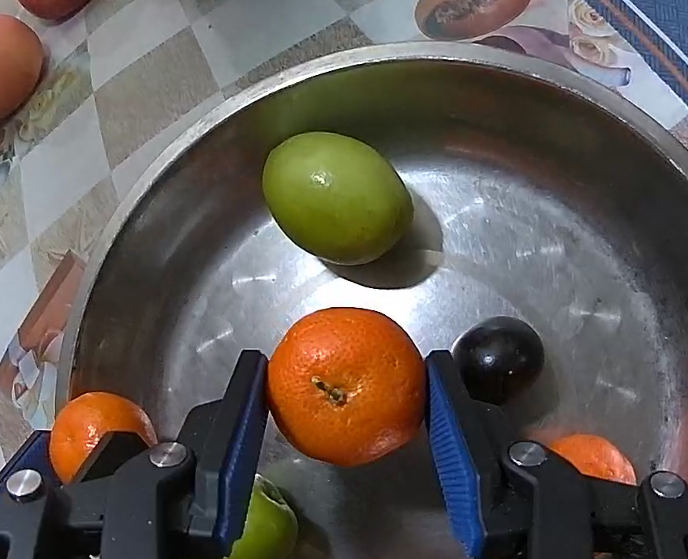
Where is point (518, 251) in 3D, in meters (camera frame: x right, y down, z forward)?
(0.057, -0.008, 0.150)

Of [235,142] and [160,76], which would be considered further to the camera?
[160,76]

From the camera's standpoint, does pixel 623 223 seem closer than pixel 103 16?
Yes

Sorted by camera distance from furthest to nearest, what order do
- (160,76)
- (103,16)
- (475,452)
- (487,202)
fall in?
(103,16) > (160,76) > (487,202) > (475,452)

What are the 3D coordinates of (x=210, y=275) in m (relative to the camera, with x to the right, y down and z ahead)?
(-0.050, -0.001, 0.178)

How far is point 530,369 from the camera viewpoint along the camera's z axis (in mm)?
122

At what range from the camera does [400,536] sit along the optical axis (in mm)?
142

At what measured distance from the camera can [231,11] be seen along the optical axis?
214 mm

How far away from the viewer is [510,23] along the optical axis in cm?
16.7

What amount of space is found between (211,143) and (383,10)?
9.8 cm

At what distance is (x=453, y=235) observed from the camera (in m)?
0.16

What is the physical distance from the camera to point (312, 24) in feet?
0.64

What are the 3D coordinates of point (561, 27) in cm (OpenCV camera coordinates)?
(8.8, -9.9, 16.0)

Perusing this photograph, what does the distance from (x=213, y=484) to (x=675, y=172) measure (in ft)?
0.45

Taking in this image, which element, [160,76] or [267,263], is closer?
[267,263]

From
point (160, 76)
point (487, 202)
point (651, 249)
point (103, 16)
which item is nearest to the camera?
point (651, 249)

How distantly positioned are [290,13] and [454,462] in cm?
20.2

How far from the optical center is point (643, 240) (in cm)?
12.9

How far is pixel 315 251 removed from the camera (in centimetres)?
14.7

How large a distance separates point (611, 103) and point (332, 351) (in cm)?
10.5

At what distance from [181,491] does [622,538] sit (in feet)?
0.25

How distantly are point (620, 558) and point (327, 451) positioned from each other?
2.72 inches

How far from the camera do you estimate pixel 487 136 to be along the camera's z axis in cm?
15.0
